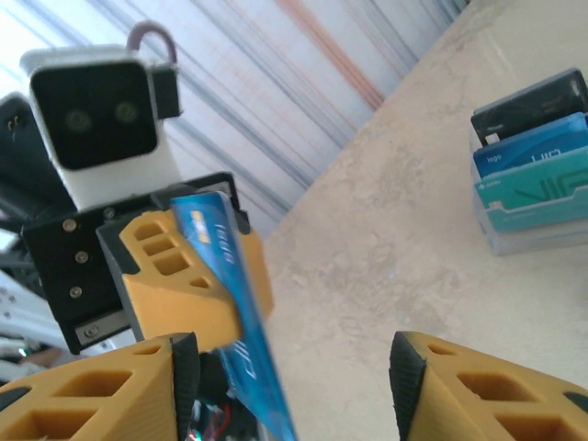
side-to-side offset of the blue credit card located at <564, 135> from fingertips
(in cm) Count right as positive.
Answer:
22.2
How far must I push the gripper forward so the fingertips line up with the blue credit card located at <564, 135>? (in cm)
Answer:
23.0
